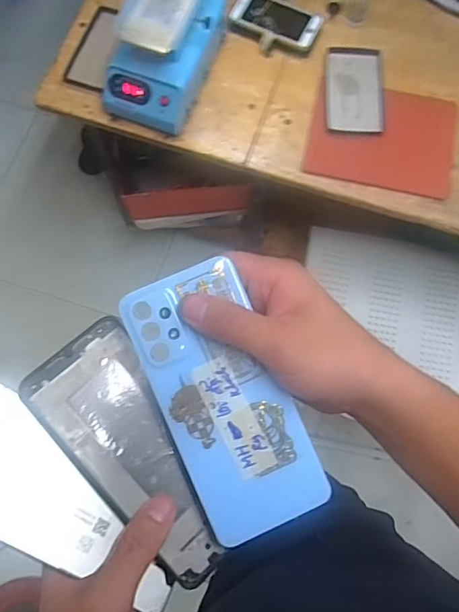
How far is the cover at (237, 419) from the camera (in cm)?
29.6
